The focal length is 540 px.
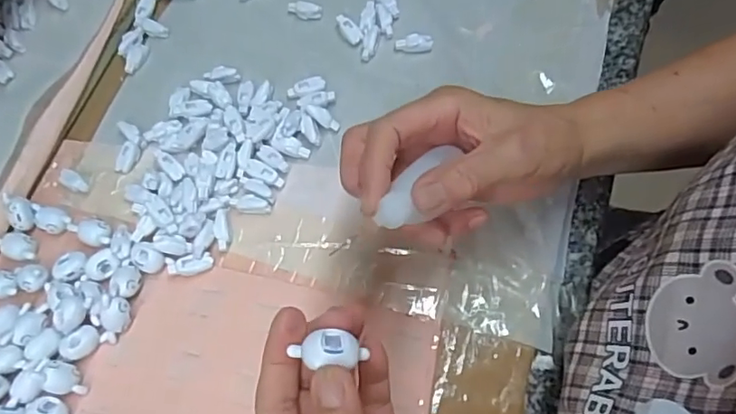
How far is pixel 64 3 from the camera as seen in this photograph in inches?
17.26

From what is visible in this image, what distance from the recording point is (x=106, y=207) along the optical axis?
386 millimetres

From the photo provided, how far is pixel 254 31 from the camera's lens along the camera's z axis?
1.490ft

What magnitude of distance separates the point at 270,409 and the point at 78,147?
0.943 ft

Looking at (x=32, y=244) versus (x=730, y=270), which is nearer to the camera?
(x=730, y=270)

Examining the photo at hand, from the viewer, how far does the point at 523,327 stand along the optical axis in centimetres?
33.9

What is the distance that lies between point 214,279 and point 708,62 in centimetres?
34.5

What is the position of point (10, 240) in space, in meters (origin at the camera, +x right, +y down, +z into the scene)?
(-0.247, 0.023, 0.363)

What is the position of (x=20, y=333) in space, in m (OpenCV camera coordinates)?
(-0.221, 0.080, 0.334)

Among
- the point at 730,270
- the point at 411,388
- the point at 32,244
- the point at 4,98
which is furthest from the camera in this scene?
the point at 4,98

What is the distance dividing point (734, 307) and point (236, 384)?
260 millimetres

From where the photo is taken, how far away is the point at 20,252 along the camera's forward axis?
361 millimetres

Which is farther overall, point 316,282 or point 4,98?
point 4,98

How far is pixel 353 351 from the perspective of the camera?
224 millimetres

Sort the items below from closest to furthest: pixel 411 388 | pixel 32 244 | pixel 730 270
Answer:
pixel 730 270
pixel 411 388
pixel 32 244

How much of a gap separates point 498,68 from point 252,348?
274mm

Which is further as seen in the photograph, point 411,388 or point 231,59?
point 231,59

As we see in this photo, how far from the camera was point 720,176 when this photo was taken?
10.13 inches

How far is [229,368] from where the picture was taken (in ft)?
1.10

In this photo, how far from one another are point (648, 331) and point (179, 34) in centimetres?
40.2

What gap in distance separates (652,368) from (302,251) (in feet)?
0.69

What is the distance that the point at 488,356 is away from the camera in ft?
1.09

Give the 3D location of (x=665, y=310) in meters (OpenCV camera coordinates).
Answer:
(0.130, 0.045, 0.245)
